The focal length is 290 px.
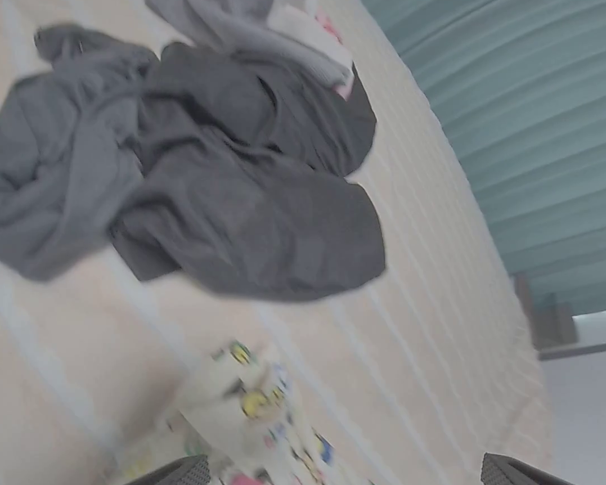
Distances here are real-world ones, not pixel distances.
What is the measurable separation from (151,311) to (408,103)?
0.88m

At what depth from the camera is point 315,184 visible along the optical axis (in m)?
0.27

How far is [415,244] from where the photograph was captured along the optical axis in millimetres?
514

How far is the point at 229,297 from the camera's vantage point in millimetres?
240

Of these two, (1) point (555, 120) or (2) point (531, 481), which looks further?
(1) point (555, 120)

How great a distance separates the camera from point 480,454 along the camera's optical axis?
0.43 meters

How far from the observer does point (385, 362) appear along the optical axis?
337 mm

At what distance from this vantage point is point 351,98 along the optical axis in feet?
1.34

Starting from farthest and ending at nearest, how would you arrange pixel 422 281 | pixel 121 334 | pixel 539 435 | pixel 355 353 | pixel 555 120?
pixel 555 120, pixel 539 435, pixel 422 281, pixel 355 353, pixel 121 334

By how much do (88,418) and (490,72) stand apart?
5.232 ft

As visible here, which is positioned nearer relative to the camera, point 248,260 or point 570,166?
point 248,260

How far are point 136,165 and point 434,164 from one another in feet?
2.58

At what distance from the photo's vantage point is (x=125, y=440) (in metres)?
0.15

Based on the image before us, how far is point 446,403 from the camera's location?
40.9 cm

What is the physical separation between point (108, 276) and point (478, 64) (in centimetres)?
151.7

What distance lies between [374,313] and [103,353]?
0.30 metres

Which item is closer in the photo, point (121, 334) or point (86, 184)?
point (86, 184)

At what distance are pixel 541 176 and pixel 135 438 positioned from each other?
163.4 centimetres

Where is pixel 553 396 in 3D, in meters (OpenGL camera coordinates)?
(1.120, -0.632, -0.878)

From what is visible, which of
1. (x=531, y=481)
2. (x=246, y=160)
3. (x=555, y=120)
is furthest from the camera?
(x=555, y=120)

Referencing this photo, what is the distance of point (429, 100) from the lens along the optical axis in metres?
1.30

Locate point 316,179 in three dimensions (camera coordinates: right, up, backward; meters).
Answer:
(0.012, 0.058, -0.271)

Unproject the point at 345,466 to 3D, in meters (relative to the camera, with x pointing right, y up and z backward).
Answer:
(0.036, -0.216, -0.227)
